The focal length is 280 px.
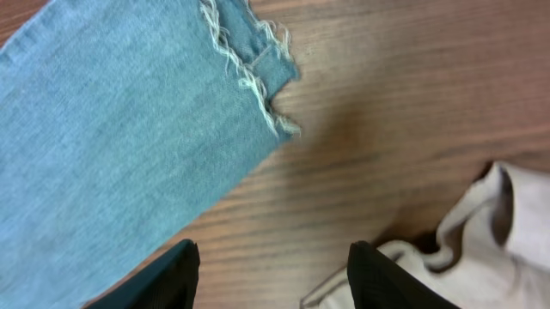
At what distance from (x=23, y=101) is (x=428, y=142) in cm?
28.8

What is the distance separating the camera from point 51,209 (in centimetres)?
22.7

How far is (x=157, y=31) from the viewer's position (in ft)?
0.593

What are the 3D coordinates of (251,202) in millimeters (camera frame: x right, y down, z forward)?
(-15, 34, 193)

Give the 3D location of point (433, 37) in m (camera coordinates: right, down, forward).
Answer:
(0.089, -0.064, 0.153)

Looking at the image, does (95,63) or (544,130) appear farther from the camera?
(95,63)

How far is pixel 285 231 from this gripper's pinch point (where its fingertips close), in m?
0.100

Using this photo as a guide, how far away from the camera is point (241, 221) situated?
0.197 meters

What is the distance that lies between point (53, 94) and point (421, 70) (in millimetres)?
252

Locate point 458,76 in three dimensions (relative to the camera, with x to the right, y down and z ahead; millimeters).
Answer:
(104, -43, 154)

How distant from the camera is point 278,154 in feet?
0.599

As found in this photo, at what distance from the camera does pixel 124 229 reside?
21.7 centimetres

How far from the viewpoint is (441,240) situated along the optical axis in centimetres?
16.6

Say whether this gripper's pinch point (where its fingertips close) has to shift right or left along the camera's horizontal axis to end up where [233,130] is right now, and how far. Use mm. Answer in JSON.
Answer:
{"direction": "left", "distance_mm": 26}

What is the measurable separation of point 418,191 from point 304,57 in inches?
4.23

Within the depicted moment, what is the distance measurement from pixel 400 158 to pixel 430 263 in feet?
0.203

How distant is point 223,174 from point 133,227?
3.51 inches

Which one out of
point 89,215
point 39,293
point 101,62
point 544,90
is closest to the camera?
point 544,90

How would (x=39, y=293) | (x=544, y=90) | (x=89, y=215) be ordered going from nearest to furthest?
(x=544, y=90) → (x=89, y=215) → (x=39, y=293)

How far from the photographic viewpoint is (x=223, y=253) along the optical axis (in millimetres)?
205

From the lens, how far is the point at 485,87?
153mm

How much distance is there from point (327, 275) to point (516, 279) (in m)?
0.102

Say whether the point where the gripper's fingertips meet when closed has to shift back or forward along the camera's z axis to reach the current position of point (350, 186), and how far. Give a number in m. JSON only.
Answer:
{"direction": "forward", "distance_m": 0.083}

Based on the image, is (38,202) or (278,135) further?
(38,202)

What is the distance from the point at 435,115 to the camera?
16.0 centimetres

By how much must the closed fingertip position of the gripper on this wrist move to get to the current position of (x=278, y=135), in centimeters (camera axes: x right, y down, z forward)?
(0.4, -4.7, 8.5)

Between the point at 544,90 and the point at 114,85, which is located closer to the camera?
the point at 544,90
